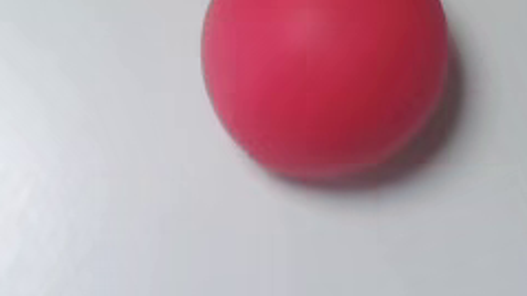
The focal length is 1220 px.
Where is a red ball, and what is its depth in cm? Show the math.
Pixel: (323, 27)
Endpoints: (203, 51), (448, 51)
Size in the image = 448 - 203 = 245 px
True size ~ 5.7 cm
Depth = focal length * true size / size in the image = 1220 * 5.7 / 245 = 28.4 cm
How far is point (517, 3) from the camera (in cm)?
31.6
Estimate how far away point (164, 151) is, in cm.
31.0
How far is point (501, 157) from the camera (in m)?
0.308
